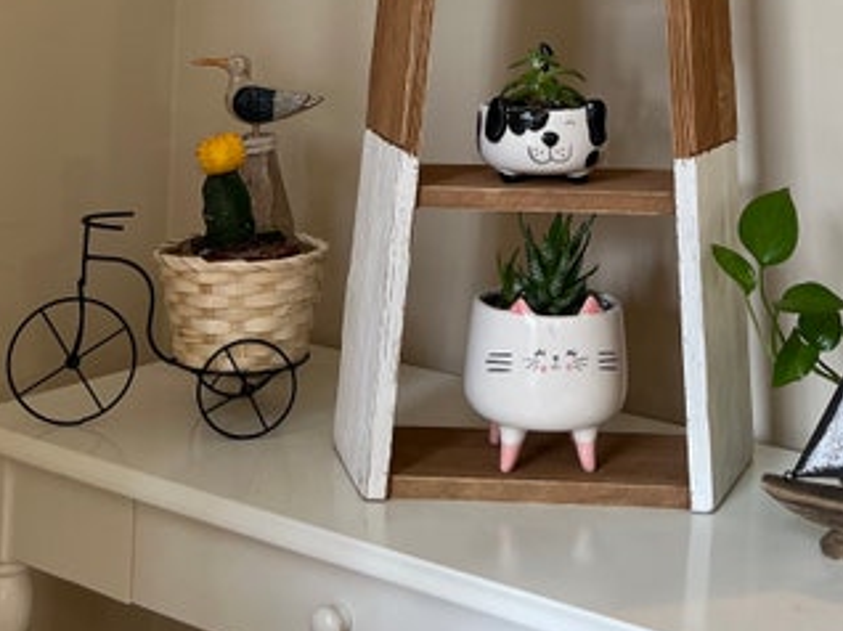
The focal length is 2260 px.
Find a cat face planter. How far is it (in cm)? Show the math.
Position in the image: (547, 375)
Opposite edges: (465, 380), (626, 367)
Apparent size = √((626 − 465)² + (380 − 367)²) = 162 px
True size ≈ 10.8 cm
Depth = focal length × true size / apparent size = 2260 × 10.8 / 162 = 150.7 cm
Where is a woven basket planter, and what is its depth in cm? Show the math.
Position in the image: (239, 300)
Opposite edges: (165, 306), (319, 290)
Apparent size = √((319 − 165)² + (306 − 290)²) = 155 px
True size ≈ 11.1 cm
Depth = focal length × true size / apparent size = 2260 × 11.1 / 155 = 161.8 cm
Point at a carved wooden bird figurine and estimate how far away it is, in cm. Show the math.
Position in the image: (255, 94)
Opposite edges: (192, 62), (303, 112)
Apparent size = √((303 − 192)² + (112 − 62)²) = 122 px
True size ≈ 9.2 cm
Depth = focal length × true size / apparent size = 2260 × 9.2 / 122 = 170.4 cm
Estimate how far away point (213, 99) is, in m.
1.935
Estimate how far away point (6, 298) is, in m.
1.812
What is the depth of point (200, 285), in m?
1.618
